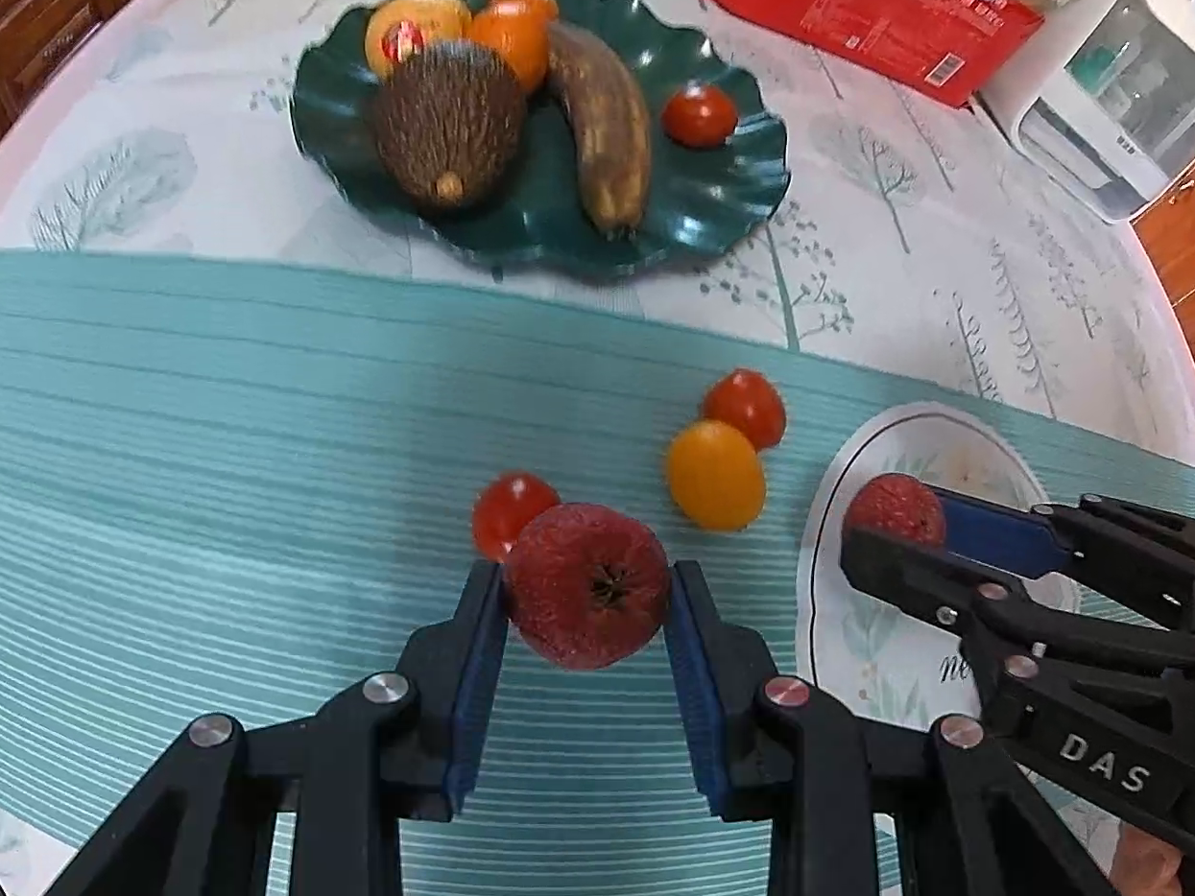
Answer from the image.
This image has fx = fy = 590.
How wide should I open the fingers to get around the small red bumpy fruit at <587, 575>? Measure in centimetres. Leave out the unit.
3.1

Of the dark avocado and the small red bumpy fruit at <587, 575>, which one is farther from the camera?
dark avocado

